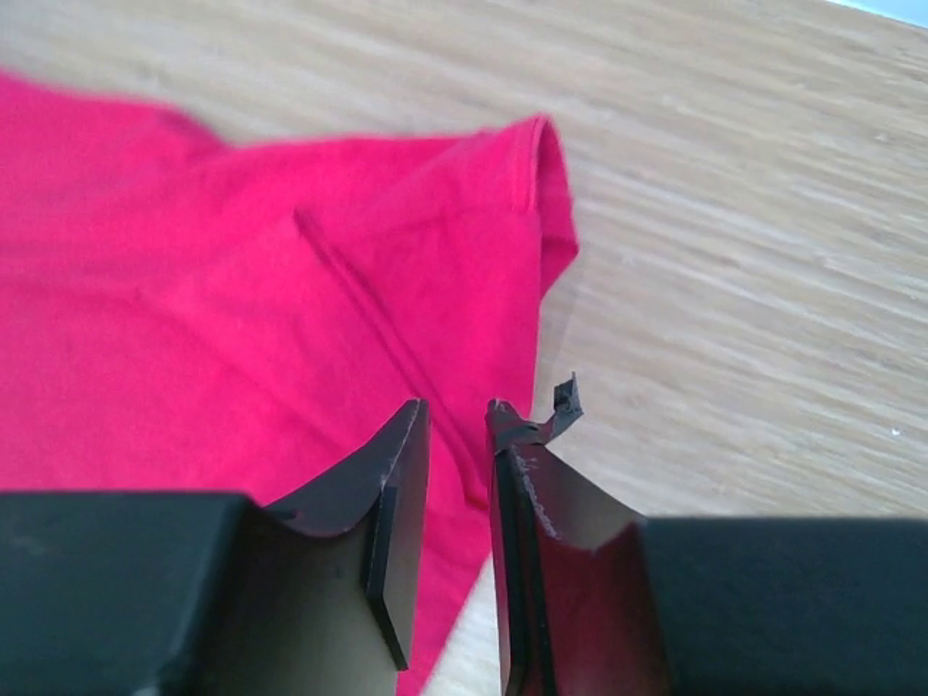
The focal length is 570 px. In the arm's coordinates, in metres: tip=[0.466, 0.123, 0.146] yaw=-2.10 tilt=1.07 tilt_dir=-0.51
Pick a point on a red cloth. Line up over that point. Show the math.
Red cloth: pixel (224, 311)
Spot straight below the gripper: (468, 434)
Error right in the image ≈ -0.119 m
Error up in the image ≈ 0.058 m
Image right, in the arm's axes = (cos(yaw), sin(yaw)) = (cos(-2.10), sin(-2.10)) = (-0.505, -0.863)
Image up, in the arm's axes = (-sin(yaw), cos(yaw)) = (0.863, -0.505)
Move = error right * image right + error up * image up = -0.119 * (-0.505, -0.863) + 0.058 * (0.863, -0.505) = (0.110, 0.073) m
Goal = tip + move = (0.466, 0.123) + (0.110, 0.073) = (0.576, 0.196) m
Distance to move = sqrt(0.110^2 + 0.073^2) = 0.132 m
Lined up to begin with (within 0.02 m)? 0.132 >= 0.02, so no
